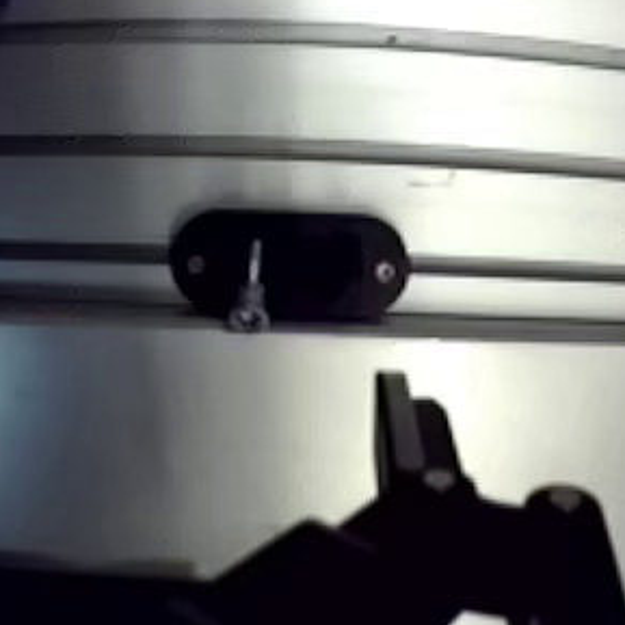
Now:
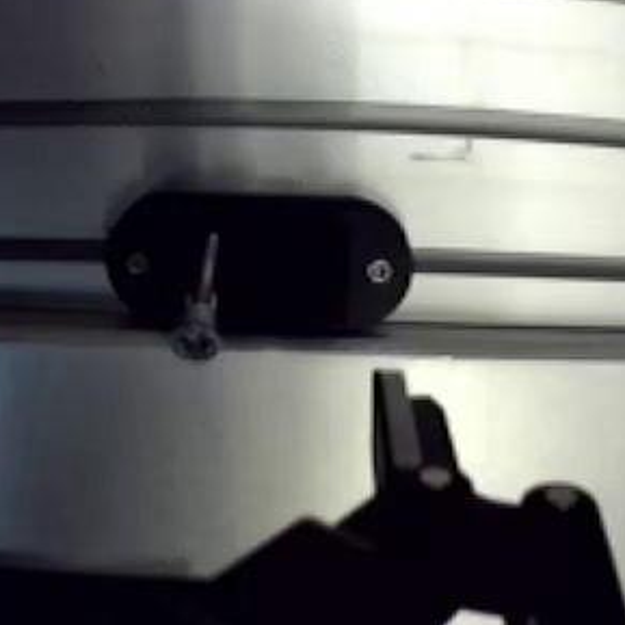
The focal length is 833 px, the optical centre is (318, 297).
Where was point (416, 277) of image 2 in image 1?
[411, 277]
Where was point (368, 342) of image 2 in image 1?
[374, 328]
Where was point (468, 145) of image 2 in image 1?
[452, 175]
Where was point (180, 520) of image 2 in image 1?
[219, 476]
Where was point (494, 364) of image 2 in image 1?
[474, 346]
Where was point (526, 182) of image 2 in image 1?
[499, 204]
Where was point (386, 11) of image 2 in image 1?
[391, 72]
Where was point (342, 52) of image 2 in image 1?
[359, 104]
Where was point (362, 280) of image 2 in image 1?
[371, 278]
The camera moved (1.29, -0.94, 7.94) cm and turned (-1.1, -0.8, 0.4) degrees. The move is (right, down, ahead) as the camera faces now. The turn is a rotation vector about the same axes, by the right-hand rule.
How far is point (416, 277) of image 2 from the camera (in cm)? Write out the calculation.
In image 1: (411, 277)
Lens distortion: small
Corrected for the turn = (411, 277) rotated by (1.1, 0.8, -0.4) degrees = (423, 260)
Disparity in y = 260 - 277 = -17 px
Pixels from centre = 260 - 297 = -37 px
Depth = (focal length · move down - pixels from centre · move ahead) / disparity = (833 · (-0.94) - (-37) · 7.94) / (-17) = (-783.02 - (-293.78)) / (-17) = -489.24 / (-17) = 28.8 cm
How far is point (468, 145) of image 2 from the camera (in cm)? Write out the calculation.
In image 1: (452, 175)
Lens distortion: small
Corrected for the turn = (452, 175) rotated by (1.1, 0.8, -0.4) degrees = (463, 157)
Disparity in y = 157 - 145 = 12 px
Pixels from centre = 157 - 297 = -140 px
Depth = (focal length · move down - pixels from centre · move ahead) / disparity = (833 · (-0.94) - (-140) · 7.94) / 12 = (-783.02 - (-1111.6)) / 12 = 328.58 / 12 = 27.4 cm
